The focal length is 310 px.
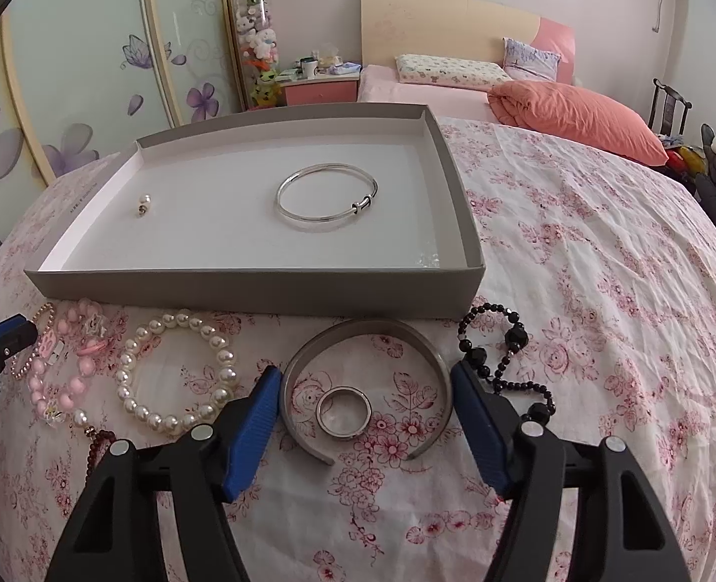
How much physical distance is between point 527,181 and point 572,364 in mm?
163

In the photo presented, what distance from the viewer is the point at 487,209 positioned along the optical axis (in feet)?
0.623

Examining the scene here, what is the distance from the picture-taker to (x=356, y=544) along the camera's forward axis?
3.19 inches

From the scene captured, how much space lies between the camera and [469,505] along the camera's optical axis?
0.087m

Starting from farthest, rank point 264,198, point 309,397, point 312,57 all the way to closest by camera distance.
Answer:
point 312,57, point 264,198, point 309,397

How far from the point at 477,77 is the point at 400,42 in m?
0.591

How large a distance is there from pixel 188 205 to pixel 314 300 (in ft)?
0.511

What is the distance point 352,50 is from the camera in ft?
5.104

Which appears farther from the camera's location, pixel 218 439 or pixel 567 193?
pixel 567 193

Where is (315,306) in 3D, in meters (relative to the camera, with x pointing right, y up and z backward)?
(-0.018, -0.007, -0.132)

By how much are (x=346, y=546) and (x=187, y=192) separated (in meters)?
0.259

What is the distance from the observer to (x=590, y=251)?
163mm

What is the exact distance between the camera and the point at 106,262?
0.579 feet

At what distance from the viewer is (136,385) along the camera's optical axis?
12.0cm

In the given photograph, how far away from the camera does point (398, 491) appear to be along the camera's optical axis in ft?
0.306

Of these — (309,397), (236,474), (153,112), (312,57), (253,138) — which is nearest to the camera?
(236,474)

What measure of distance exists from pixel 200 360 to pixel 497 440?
0.415ft

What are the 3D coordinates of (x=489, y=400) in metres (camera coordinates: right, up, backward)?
(0.040, -0.034, -0.085)

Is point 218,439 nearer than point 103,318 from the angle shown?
Yes

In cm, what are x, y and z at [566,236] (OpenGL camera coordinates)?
(14.0, 3.7, -17.1)

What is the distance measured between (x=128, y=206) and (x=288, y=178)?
0.538ft

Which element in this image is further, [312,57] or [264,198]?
[312,57]

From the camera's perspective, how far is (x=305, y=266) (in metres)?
0.161
